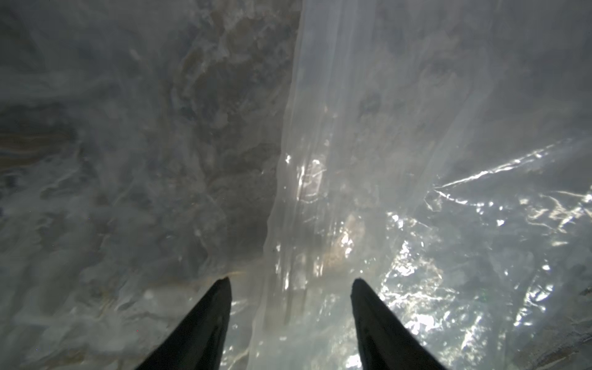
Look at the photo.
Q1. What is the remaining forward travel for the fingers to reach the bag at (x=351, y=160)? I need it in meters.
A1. The axial distance from the jaws to the bag at (x=351, y=160) is 0.041 m.

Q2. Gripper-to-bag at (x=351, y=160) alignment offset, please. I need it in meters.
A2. Relative to where the gripper currently aims, the bag at (x=351, y=160) lies 0.032 m to the right and 0.045 m up.

